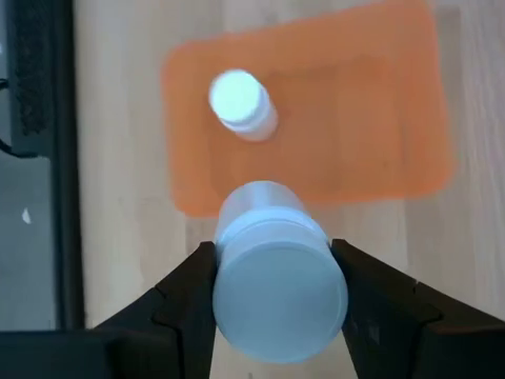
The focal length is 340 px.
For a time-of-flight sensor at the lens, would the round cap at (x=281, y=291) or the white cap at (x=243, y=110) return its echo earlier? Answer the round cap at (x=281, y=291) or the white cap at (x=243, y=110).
The round cap
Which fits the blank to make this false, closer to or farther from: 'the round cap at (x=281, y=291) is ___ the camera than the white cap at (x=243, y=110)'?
Farther from
